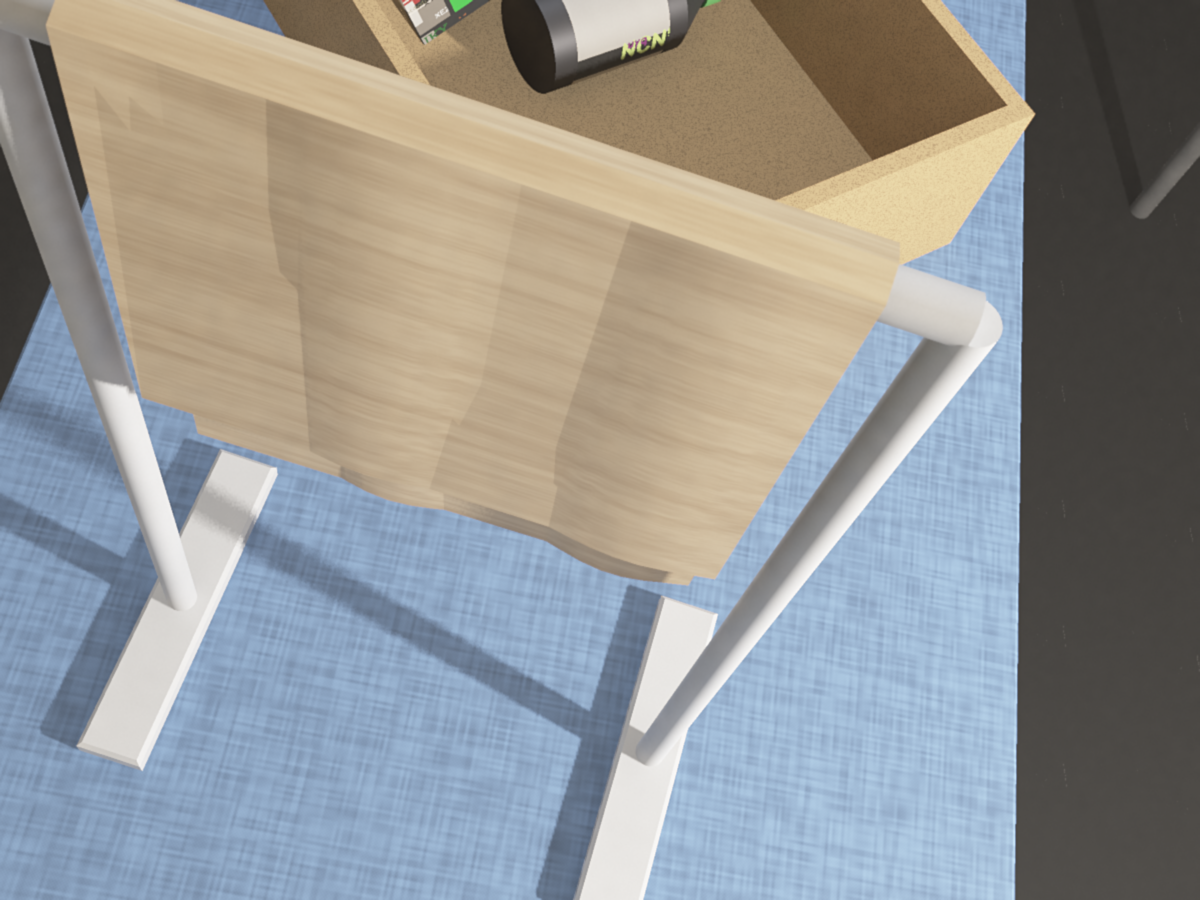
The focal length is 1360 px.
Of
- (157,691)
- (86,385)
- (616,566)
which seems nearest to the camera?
(616,566)

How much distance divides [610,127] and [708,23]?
11.4cm

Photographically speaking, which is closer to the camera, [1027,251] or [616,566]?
[616,566]

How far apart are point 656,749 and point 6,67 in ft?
1.358

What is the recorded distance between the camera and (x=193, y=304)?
0.380m

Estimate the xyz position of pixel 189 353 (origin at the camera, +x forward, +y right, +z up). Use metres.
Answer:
(0.404, -0.122, 0.029)

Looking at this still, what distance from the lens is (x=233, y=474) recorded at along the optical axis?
685mm

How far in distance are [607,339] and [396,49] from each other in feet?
1.310

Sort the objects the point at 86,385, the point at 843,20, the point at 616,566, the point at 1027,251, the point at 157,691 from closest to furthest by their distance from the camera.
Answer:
the point at 616,566 < the point at 157,691 < the point at 86,385 < the point at 843,20 < the point at 1027,251

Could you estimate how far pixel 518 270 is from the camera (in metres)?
0.325

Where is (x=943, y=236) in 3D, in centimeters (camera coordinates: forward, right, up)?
(82.1, 20.7, 12.8)

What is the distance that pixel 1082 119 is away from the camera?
6.470 ft

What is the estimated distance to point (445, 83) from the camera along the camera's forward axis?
0.829 meters

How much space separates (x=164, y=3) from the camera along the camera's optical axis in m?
0.303

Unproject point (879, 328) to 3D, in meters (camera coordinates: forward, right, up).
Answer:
(0.801, 0.164, 0.071)

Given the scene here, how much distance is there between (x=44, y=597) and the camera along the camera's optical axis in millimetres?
654

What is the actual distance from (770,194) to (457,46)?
0.214 metres

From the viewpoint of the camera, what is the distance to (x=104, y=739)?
2.027 feet

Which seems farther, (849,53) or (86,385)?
(849,53)

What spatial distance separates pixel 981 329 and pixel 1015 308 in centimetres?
54.4

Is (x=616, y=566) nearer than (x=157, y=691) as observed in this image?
Yes

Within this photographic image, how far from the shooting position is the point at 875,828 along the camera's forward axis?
0.667 metres

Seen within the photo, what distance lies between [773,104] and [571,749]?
0.433m
